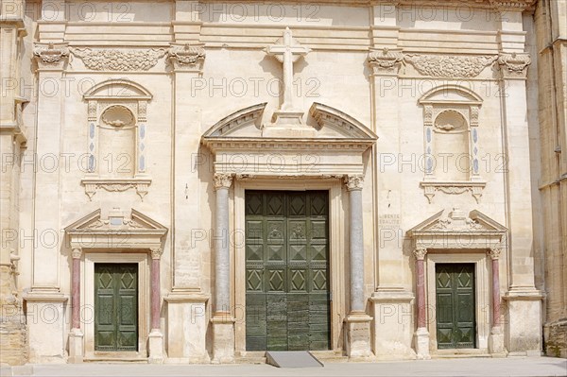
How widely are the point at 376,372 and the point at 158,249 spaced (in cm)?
583

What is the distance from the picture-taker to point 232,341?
21.0 m

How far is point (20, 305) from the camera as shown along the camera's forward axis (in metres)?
20.3

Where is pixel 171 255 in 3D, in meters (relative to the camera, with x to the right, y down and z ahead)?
(-2.50, 1.50, 21.25)

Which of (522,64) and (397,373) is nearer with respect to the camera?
(397,373)

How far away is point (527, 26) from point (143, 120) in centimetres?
954

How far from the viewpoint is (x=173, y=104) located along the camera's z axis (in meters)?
21.7

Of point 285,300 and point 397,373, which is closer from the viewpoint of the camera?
point 397,373

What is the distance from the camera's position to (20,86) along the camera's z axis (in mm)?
21141

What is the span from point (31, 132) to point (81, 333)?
4630mm

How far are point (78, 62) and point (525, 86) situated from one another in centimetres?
1055

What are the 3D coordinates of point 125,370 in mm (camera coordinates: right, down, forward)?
(-3143, 3622, 18891)

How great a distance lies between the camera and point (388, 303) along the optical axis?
2144cm

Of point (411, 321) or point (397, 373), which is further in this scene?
point (411, 321)

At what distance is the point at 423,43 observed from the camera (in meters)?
22.6

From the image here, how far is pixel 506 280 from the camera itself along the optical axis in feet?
72.7

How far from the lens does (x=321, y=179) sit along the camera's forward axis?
21.8 metres

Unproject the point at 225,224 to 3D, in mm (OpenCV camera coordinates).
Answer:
(-1301, 804, 21297)

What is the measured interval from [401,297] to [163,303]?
209 inches

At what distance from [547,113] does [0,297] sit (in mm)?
13013

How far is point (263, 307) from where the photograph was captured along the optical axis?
21734mm
